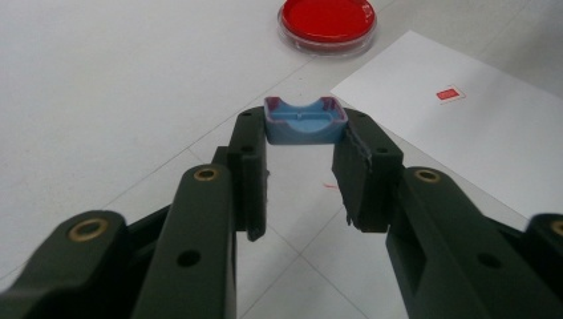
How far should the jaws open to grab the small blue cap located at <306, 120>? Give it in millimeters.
11 millimetres
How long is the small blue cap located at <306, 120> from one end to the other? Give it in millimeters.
23 millimetres
